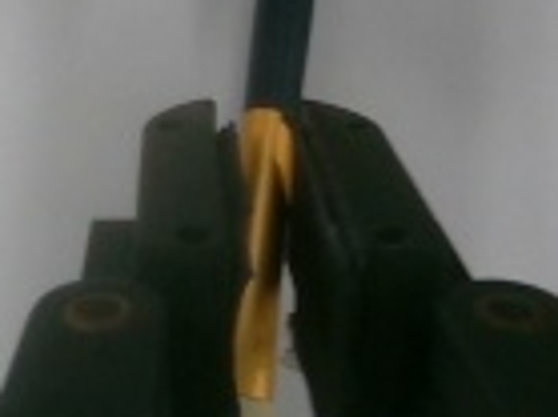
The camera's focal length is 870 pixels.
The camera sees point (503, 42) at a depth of 22 centimetres.
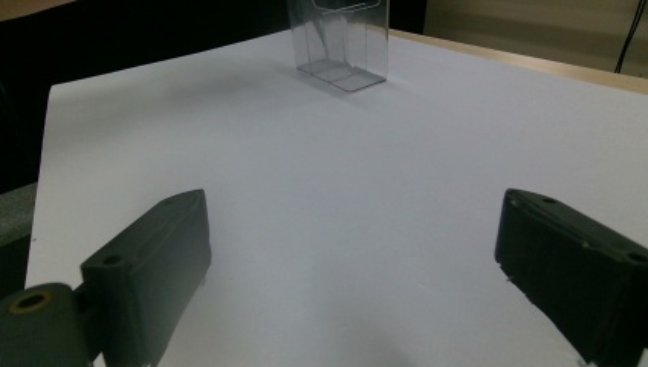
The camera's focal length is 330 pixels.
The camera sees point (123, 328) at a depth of 6 centimetres.
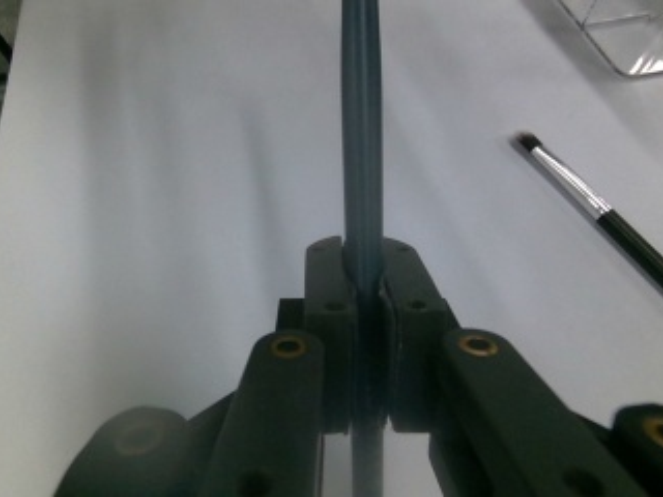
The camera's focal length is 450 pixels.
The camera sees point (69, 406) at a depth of 15 centimetres.
